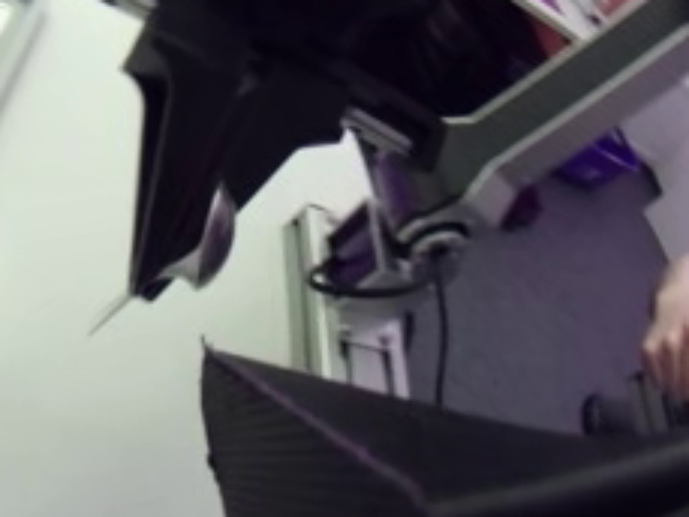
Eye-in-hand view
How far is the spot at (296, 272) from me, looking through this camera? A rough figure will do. about 53 centimetres
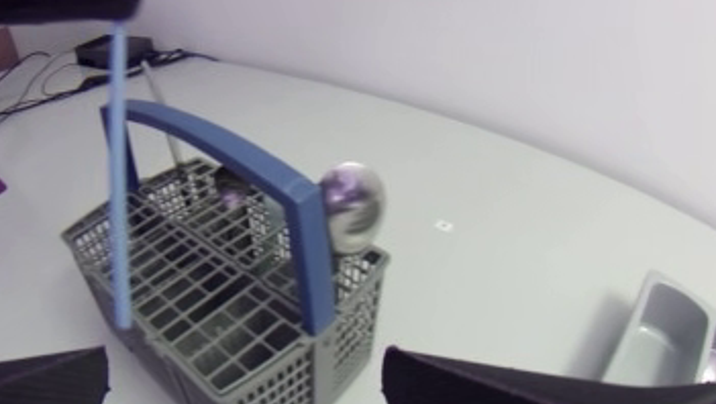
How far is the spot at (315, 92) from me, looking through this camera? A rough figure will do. about 83 centimetres
